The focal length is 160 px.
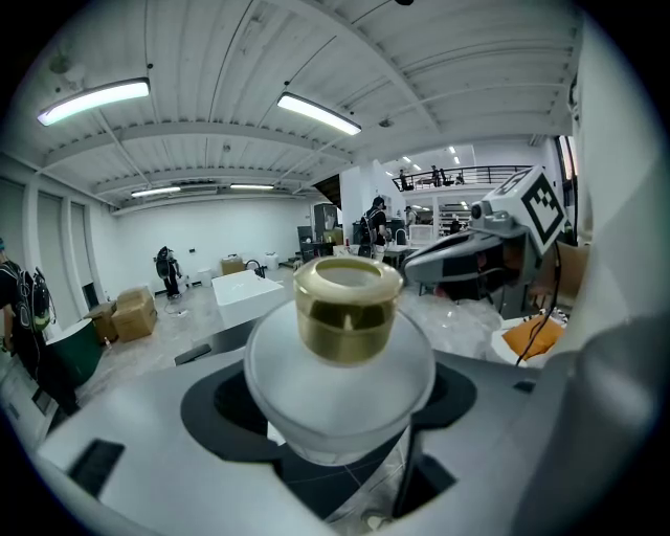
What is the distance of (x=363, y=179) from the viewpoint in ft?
10.89

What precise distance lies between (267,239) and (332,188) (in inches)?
115.12

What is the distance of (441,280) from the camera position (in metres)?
0.15

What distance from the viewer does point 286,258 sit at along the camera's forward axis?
614.7 cm

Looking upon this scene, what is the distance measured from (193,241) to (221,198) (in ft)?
5.21

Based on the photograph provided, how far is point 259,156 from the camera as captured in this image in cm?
285.8

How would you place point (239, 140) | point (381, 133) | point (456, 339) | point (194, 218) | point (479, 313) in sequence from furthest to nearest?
point (194, 218)
point (381, 133)
point (239, 140)
point (479, 313)
point (456, 339)

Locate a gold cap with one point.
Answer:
[345, 314]

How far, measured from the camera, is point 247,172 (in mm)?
3354

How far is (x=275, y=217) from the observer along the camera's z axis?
5589mm

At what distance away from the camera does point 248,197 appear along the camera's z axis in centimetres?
457.3

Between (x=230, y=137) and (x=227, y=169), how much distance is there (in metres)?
1.69

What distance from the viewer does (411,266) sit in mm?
166

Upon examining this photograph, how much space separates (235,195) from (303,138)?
3.13m

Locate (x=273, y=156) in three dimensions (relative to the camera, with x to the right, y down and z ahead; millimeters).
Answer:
(-1381, -2513, 2991)

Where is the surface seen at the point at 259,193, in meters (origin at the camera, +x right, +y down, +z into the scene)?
(-2.564, -2.532, 4.740)

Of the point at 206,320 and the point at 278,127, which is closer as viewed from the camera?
the point at 278,127

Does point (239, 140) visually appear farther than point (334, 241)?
No
